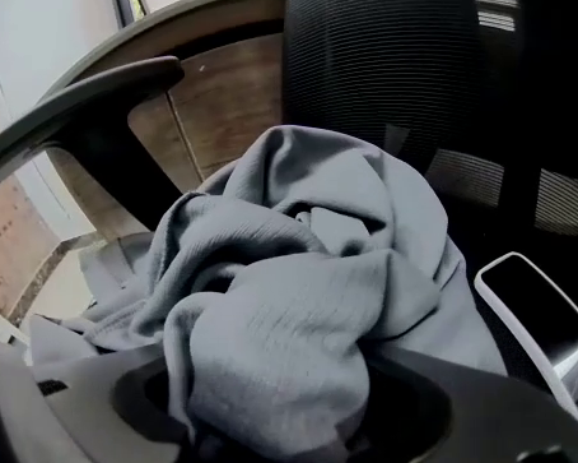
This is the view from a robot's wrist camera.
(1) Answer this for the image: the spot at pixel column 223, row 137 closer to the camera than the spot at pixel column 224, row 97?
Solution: No
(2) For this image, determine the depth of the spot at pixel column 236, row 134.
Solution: Approx. 332 mm
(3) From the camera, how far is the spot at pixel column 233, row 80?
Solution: Approx. 259 mm
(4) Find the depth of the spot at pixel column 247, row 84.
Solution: Approx. 267 mm
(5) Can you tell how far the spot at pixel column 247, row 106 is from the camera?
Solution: Approx. 295 mm
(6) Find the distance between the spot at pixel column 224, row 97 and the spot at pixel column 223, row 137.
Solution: Approx. 76 mm
